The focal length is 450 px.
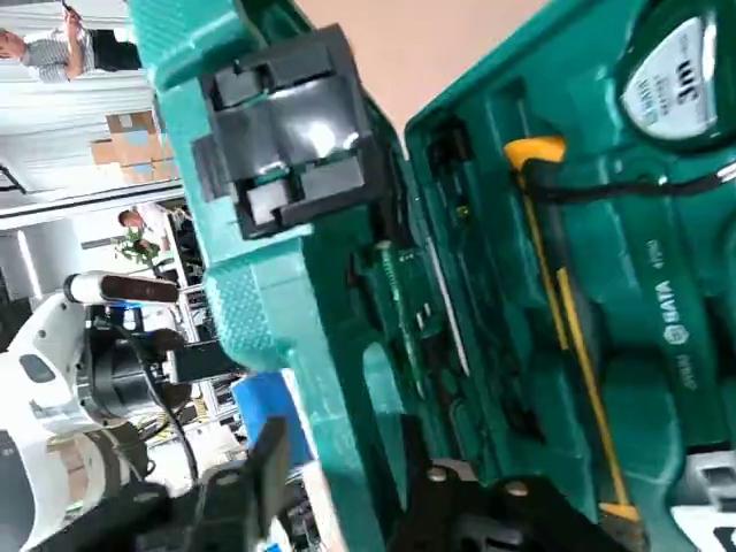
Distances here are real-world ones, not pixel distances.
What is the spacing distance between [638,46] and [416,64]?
0.21 m

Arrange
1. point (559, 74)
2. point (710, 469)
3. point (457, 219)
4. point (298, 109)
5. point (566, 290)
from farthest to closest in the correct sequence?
point (457, 219)
point (566, 290)
point (559, 74)
point (710, 469)
point (298, 109)

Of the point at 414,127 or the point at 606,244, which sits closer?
the point at 606,244

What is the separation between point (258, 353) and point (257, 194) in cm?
4.7

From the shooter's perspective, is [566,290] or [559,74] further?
[566,290]

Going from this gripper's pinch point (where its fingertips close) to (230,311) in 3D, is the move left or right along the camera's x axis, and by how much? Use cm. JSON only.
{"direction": "left", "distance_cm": 3.3}

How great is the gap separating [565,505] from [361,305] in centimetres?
8.6

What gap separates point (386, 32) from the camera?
39.2cm

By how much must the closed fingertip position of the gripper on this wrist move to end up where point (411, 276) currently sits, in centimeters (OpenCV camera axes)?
(2.9, -5.5, 6.9)

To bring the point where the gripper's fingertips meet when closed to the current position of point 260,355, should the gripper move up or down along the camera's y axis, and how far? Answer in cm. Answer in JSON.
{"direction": "up", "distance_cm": 3.1}

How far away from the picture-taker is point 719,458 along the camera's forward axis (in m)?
0.20

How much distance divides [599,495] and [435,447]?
0.501 feet

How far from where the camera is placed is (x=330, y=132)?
12.2 centimetres

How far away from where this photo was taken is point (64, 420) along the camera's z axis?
406 millimetres

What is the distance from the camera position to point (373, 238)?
180 millimetres

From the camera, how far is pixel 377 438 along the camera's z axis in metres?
0.14

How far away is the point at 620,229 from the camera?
0.724 ft

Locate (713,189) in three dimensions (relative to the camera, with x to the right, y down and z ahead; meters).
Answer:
(0.142, -0.037, 0.182)

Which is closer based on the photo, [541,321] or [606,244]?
[606,244]

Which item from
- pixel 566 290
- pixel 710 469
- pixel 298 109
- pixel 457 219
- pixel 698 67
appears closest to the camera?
pixel 298 109

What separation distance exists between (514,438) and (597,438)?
0.240 feet

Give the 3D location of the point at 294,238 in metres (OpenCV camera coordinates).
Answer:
(-0.021, -0.011, 0.128)

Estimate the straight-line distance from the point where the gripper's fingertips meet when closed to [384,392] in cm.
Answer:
2.0

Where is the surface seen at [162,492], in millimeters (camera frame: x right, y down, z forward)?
(-48, 50, 103)

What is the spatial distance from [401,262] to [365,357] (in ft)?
0.21

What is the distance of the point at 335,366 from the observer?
0.13 metres

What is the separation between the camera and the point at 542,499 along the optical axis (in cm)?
9.6
